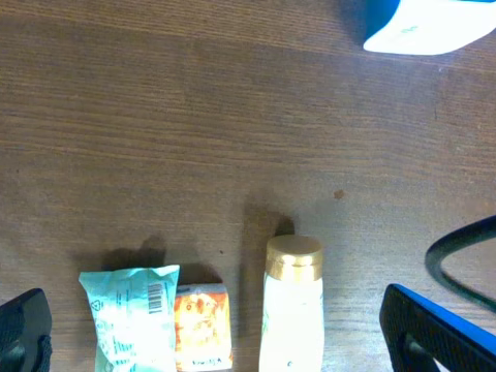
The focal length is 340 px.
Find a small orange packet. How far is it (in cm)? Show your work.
Position in the image: (204, 354)
Endpoints: (175, 328), (229, 326)
Size in pixels = sqrt((229 - 175)**2 + (328 - 326)**2) = 54 px
Real size ~ 4.7 cm
Distance from the camera = focal length * real size / size in pixels = 340 * 4.7 / 54 = 29.6 cm
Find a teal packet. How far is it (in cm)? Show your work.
Position in the image: (130, 293)
Endpoints: (93, 318), (174, 318)
Size in pixels = 174 - 93 = 81 px
Real size ~ 6.5 cm
Distance from the camera = focal length * real size / size in pixels = 340 * 6.5 / 81 = 27.3 cm
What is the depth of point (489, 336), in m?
0.069
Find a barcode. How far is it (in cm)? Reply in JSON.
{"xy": [153, 287], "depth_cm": 27.6}
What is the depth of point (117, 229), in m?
0.294
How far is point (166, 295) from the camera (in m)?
0.277
